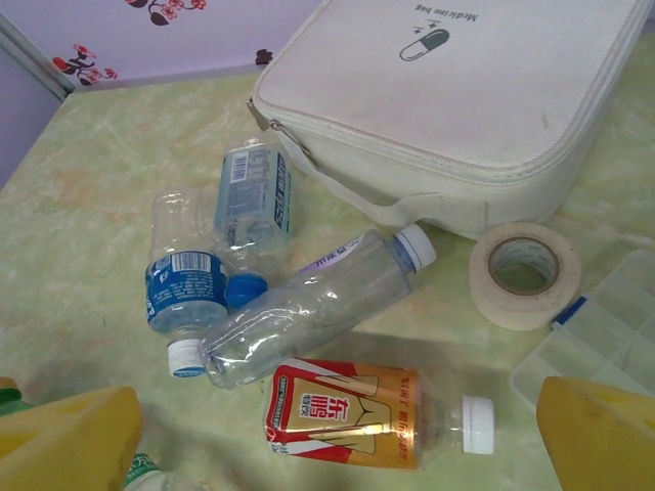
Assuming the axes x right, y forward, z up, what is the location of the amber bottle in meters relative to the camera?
[0.016, 0.224, -0.095]
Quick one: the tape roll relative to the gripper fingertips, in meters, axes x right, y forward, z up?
[0.138, 0.194, 0.020]
